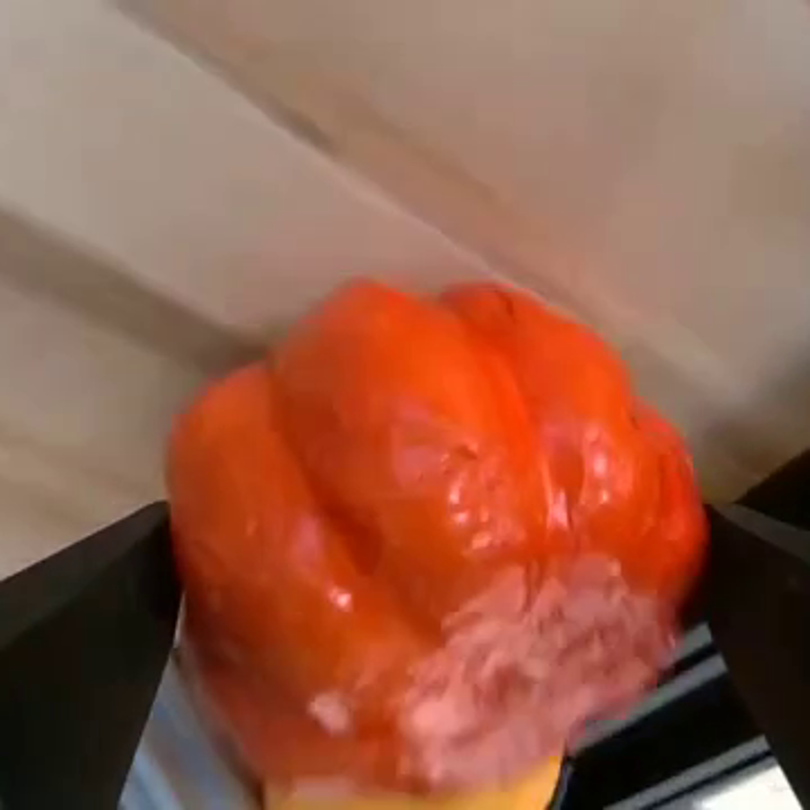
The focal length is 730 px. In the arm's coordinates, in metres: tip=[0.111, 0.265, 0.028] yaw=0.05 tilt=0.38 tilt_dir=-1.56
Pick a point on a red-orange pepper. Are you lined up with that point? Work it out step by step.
Red-orange pepper: at (435, 561)
Where the gripper would land: (453, 533)
Gap right in the image ≈ -0.004 m
Gap up in the image ≈ 0.021 m, after correcting for the viewing angle (in raw pixels, the point is below the landing spot)
Image right, in the arm's axes = (cos(yaw), sin(yaw)) = (cos(0.05), sin(0.05)) = (0.999, 0.050)
Image up, in the arm's axes = (-sin(yaw), cos(yaw)) = (-0.050, 0.999)
Move = gap right · image right + gap up · image up = -0.004 · (0.999, 0.050) + 0.021 · (-0.050, 0.999) = (-0.005, 0.021) m
Target = tip + move = (0.111, 0.265) + (-0.005, 0.021) = (0.106, 0.286) m
Length of the move = √((-0.005)² + 0.021²) = 0.022 m
Lined up (within 0.02 m)? 0.022 ≥ 0.02, so no
